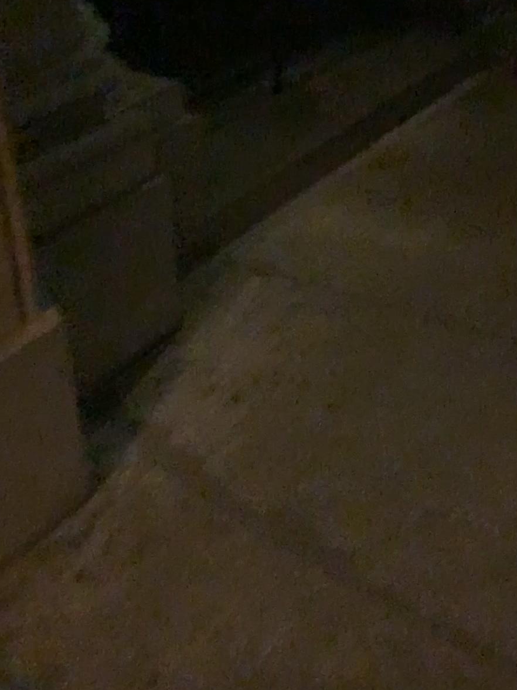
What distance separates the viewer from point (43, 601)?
6.12 feet

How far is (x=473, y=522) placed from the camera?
2.06 meters

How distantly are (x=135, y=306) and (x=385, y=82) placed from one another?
2344mm

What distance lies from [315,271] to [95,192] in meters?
0.95

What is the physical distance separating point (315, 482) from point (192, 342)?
70 centimetres

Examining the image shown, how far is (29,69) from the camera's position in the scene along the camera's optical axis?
6.91 feet

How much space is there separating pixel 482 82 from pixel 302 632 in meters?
3.69

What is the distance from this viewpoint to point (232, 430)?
7.73 feet

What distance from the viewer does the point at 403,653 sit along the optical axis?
174cm

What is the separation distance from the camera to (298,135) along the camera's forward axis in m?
3.79

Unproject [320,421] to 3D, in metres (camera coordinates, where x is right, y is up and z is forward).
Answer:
(0.16, -0.19, 2.38)

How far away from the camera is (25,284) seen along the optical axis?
1.83 m

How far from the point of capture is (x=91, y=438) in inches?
91.4

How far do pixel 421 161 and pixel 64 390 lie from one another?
7.75ft

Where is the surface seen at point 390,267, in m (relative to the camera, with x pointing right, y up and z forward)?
(0.43, 0.25, 3.08)

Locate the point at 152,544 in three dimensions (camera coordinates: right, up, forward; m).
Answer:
(-0.23, -0.43, 2.01)

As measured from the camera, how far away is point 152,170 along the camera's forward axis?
2.60 meters
